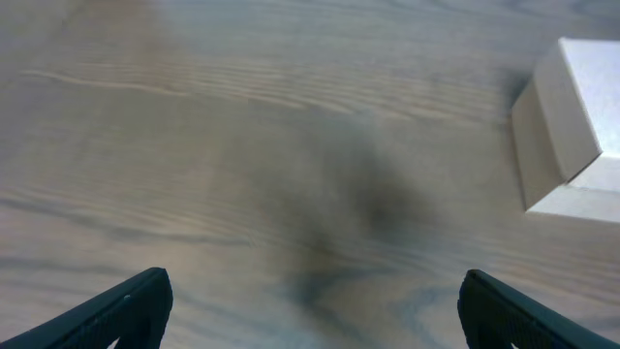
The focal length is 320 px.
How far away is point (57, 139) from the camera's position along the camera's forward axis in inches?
16.02

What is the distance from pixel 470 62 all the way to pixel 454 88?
55mm

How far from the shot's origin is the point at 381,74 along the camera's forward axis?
420mm

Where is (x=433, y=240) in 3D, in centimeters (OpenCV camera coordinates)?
(11.8, 6.4, 30.5)

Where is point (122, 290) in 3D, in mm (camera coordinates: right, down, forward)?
(-47, 28, 76)

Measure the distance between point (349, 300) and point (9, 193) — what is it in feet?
1.36

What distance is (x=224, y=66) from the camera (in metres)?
0.45

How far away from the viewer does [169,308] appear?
9.6 cm

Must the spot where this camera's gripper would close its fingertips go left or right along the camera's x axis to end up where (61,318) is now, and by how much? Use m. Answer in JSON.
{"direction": "left", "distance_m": 0.051}

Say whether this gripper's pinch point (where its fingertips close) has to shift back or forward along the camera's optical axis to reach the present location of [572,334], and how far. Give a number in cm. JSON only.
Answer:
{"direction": "back", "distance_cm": 3.7}

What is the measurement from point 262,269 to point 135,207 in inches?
6.45

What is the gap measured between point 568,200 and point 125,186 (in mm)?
454

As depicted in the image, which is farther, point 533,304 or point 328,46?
point 328,46

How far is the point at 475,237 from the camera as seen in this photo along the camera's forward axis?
0.30 metres

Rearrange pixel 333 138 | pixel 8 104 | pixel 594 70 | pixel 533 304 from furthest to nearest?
pixel 8 104
pixel 333 138
pixel 594 70
pixel 533 304

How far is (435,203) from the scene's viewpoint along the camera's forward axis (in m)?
0.32

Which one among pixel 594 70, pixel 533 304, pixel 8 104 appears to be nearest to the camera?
pixel 533 304

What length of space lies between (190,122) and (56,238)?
19.3 cm

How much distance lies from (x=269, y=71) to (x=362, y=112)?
0.15 meters

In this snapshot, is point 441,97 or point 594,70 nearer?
point 594,70

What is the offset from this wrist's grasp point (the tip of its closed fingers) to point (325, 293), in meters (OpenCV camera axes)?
(0.013, 0.075, 0.194)

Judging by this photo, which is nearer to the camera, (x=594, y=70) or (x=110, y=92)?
(x=594, y=70)

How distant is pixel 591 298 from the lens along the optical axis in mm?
270

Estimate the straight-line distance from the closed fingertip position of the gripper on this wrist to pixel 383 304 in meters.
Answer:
0.21

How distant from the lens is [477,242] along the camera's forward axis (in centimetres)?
30.1

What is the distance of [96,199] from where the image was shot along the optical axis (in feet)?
1.17

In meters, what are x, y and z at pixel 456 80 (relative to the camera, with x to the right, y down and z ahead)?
(0.186, -0.122, 0.404)
